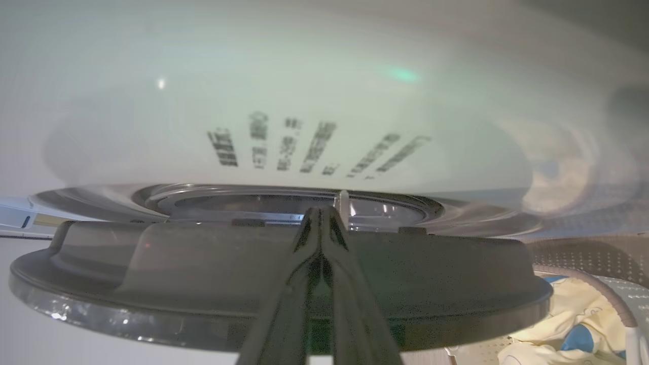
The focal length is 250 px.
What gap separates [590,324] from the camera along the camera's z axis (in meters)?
0.332

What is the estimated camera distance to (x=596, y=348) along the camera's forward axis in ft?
1.044

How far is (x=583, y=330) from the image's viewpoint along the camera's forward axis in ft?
1.088

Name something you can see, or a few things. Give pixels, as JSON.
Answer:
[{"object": "washing machine door", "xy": [152, 263]}, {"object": "bulging glass bowl", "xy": [304, 126]}]
